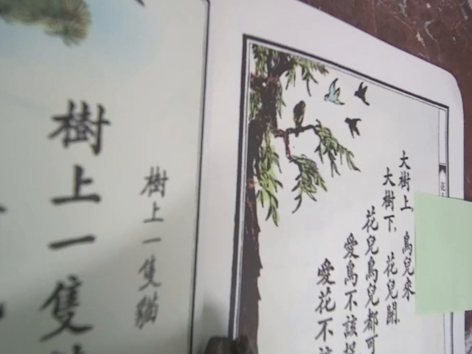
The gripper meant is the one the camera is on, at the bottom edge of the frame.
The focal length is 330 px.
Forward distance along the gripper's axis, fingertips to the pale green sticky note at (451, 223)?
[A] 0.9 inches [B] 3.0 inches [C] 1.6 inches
B
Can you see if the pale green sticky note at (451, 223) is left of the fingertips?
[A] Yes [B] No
B
